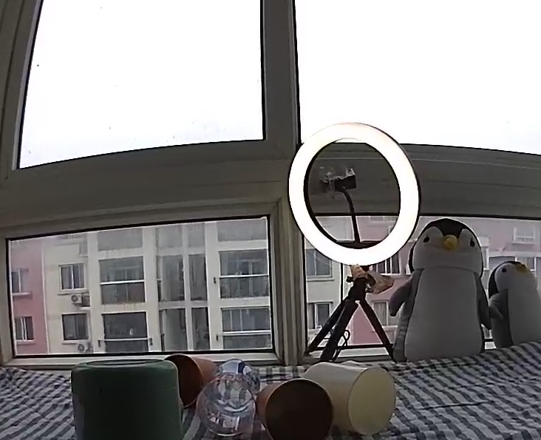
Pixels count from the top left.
What's the depth to the spot at pixel [364, 388] (centimeters)? Roughly is fine.
44 centimeters
How far from the spot at pixel [136, 299] is the spot at pixel [435, 421] (centimeters)? Roughly is fine.
70 centimeters
Please report the distance between the lens and the spot at pixel [239, 69]. In centimeters, please. Roughly is fine.
98 centimeters
